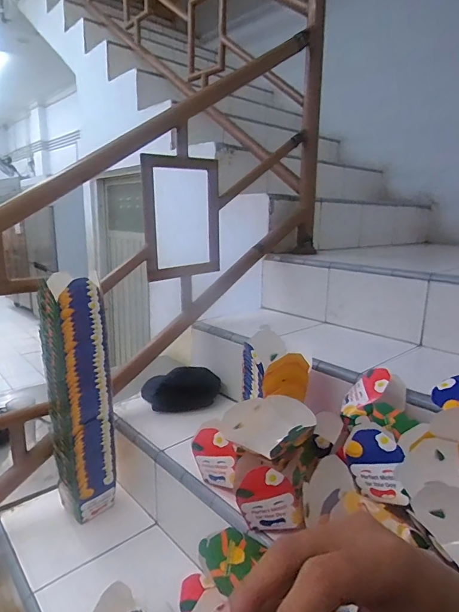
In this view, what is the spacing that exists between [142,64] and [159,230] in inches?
46.84

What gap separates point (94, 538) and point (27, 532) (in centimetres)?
14.4

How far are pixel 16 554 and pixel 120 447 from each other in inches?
11.41

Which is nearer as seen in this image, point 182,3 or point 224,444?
point 224,444

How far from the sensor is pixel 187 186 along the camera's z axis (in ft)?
3.72

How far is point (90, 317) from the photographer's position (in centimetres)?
82.9

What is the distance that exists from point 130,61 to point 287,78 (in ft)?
3.26

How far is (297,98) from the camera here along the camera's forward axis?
1361mm

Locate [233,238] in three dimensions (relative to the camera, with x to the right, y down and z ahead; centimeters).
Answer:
(1.3, -23.5, 138.7)

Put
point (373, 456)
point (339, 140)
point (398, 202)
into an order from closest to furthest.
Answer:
1. point (373, 456)
2. point (398, 202)
3. point (339, 140)

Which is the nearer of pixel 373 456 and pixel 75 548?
pixel 373 456

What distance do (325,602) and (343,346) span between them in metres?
1.11

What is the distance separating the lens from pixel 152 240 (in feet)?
3.44

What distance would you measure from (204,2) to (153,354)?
1481mm

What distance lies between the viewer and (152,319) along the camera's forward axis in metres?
2.06

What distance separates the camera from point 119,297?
7.803ft

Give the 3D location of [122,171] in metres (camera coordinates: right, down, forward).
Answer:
(-0.580, -0.732, 2.175)

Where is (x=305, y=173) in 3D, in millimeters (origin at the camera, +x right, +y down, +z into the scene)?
(260, -451, 1365)

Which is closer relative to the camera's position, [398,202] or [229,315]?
[229,315]

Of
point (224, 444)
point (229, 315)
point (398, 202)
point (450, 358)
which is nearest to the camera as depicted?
point (224, 444)

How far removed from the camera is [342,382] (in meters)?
0.84

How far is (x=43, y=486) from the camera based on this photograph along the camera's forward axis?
1061mm

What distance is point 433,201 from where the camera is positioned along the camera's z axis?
5.752 feet
